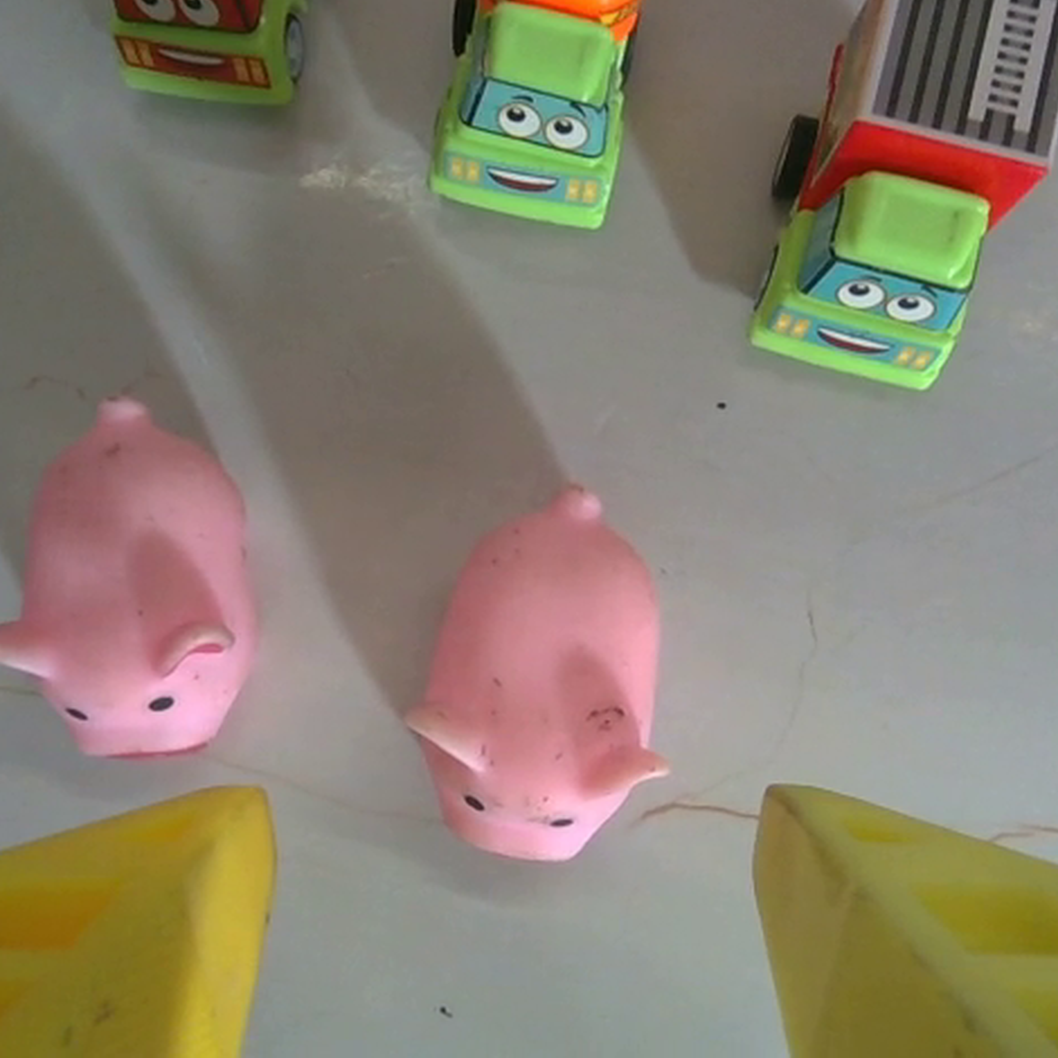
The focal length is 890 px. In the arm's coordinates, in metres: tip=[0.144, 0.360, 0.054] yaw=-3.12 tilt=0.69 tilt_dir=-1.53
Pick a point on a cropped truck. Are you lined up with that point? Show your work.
Cropped truck: pixel (933, 136)
Going straight down, the gripper lands at: (520, 819)
Offset right in the image: about 0.053 m
Offset up in the image: about 0.085 m
Image right, in the arm's axes = (cos(yaw), sin(yaw)) = (cos(-3.12), sin(-3.12)) = (-1.000, -0.022)
Image up, in the arm's axes = (-sin(yaw), cos(yaw)) = (0.022, -1.000)
Move = offset right * image right + offset up * image up = 0.053 * (-1.000, -0.022) + 0.085 * (0.022, -1.000) = (-0.051, -0.086) m
Target = tip + move = (0.144, 0.360) + (-0.051, -0.086) = (0.093, 0.274) m
Distance to move = sqrt((-0.051)^2 + (-0.086)^2) = 0.100 m
Lined up (within 0.02 m)? 0.100 >= 0.02, so no
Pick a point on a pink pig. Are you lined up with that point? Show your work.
Pink pig: pixel (133, 631)
Going straight down, the gripper lands at: (520, 819)
Offset right in the image: about -0.050 m
Offset up in the image: about 0.022 m
Image right, in the arm's axes = (cos(yaw), sin(yaw)) = (cos(-3.12), sin(-3.12)) = (-1.000, -0.022)
Image up, in the arm's axes = (-sin(yaw), cos(yaw)) = (0.022, -1.000)
Move = offset right * image right + offset up * image up = -0.050 * (-1.000, -0.022) + 0.022 * (0.022, -1.000) = (0.050, -0.021) m
Target = tip + move = (0.144, 0.360) + (0.050, -0.021) = (0.194, 0.339) m
Distance to move = sqrt(0.050^2 + (-0.021)^2) = 0.054 m
Lined up (within 0.02 m)? 0.054 >= 0.02, so no
